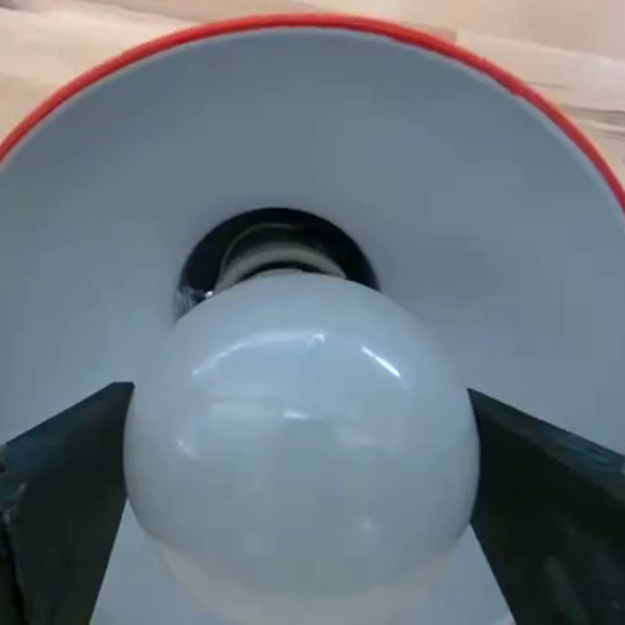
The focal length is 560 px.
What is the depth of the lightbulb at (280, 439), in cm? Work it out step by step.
Physical span ≈ 5.3 cm
Edge pixels: (160, 354), (447, 557)
Span in pixels = √((447 - 160)² + (557 - 354)²) = 352 px
Distance = focal length · physical span / span in pixels = 560 · 5.3 / 352 = 8.4 cm
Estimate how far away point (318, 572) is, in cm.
8.1
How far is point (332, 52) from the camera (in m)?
0.091
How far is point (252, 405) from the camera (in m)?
0.080
